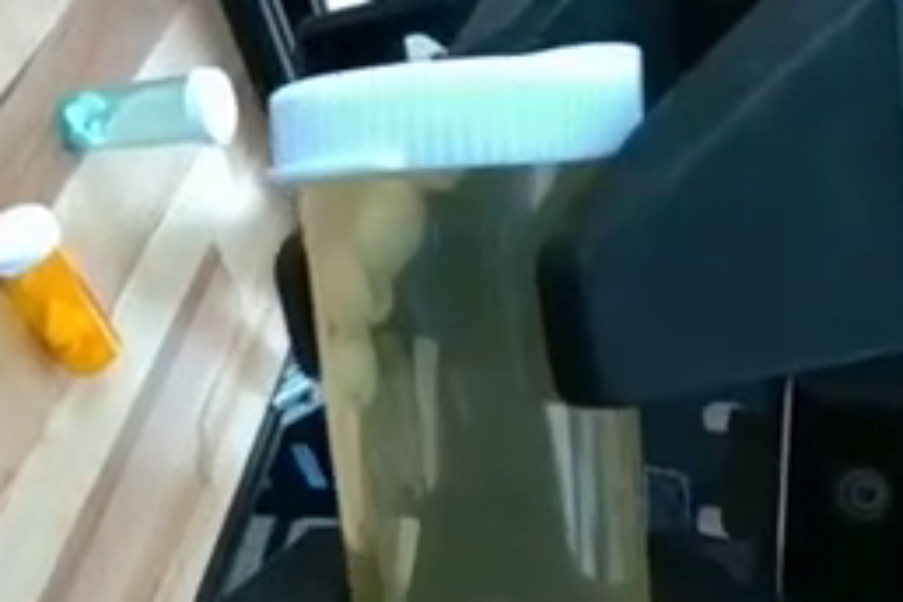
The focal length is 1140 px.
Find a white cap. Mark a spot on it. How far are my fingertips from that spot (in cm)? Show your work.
Where the fingertips would meet: at (504, 586), depth ≈ 11.0 cm
White cap: at (456, 110), depth ≈ 8.0 cm
Ahead = object depth − fingertip depth = 8.0 − 11.0 = -3.0 cm
Right of the fingertips ≈ -0.6 cm
Down from the fingertips ≈ -3.9 cm
Distance = √(ahead² + right² + down²) = √((-3.0)² + (-0.6)² + (-3.9)²) = 5.0 cm
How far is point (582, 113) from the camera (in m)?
0.08
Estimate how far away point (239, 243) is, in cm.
54.4
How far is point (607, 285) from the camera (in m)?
0.08
